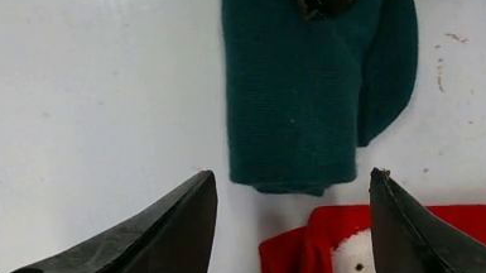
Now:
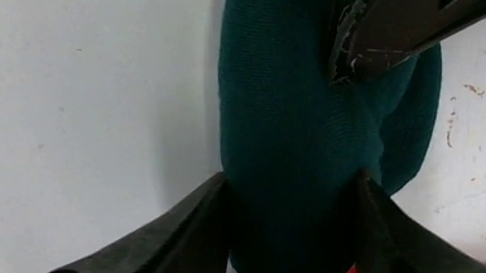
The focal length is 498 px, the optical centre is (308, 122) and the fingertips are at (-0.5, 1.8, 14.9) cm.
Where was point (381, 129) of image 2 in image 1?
[363, 65]
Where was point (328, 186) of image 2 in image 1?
[314, 112]
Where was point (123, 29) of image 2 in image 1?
[156, 7]
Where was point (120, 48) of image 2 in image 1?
[155, 22]
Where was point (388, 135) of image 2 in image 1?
[370, 72]
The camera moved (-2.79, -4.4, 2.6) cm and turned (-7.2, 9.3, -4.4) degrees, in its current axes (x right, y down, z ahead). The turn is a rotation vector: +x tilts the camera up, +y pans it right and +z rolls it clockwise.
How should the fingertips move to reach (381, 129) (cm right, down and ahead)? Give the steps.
Match in image 1: (363, 65)
Lens distortion: small
With the camera's turn undone = (363, 65) rotated by (7.2, -9.3, 4.4) degrees = (289, 2)
Shift in y = 2 - 129 = -127 px
Pixels from centre = 2 - 122 = -120 px
Depth = (focal length * move down - pixels from centre * move ahead) / shift = (498 * (-4.4) - (-120) * 2.6) / (-127) = (-2191.2 - (-312)) / (-127) = -1879.2 / (-127) = 14.8 cm
Right of the camera = (x - centre x) * depth / focal length = (381 - 308) * 14.8 / 498 = 2.2 cm
Down from the camera = (y - centre y) * depth / focal length = (129 - 122) * 14.8 / 498 = 0.2 cm
From the fingertips = (right, down, depth) - fingertips = (2.2, 0.2, 14.8) - (-0.5, 1.8, 14.9) = (2.7, -1.6, -0.1) cm
Is that point where the fingertips would close? maybe
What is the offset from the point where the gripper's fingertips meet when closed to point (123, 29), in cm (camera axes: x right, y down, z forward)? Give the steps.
Match in image 1: (156, 7)
Lens distortion: small
With the camera's turn undone = (156, 7) rotated by (7.2, -9.3, 4.4) degrees = (67, -88)
Shift in y = -88 - 29 = -117 px
Pixels from centre = -88 - 122 = -210 px
Depth = (focal length * move down - pixels from centre * move ahead) / shift = (498 * (-4.4) - (-210) * 2.6) / (-117) = (-2191.2 - (-546)) / (-117) = -1645.2 / (-117) = 14.1 cm
Right of the camera = (x - centre x) * depth / focal length = (123 - 308) * 14.1 / 498 = -5.2 cm
Down from the camera = (y - centre y) * depth / focal length = (29 - 122) * 14.1 / 498 = -2.6 cm
From the fingertips = (right, down, depth) - fingertips = (-5.2, -2.6, 14.1) - (-0.5, 1.8, 14.9) = (-4.7, -4.4, -0.8) cm
Is that point where the fingertips would close? no
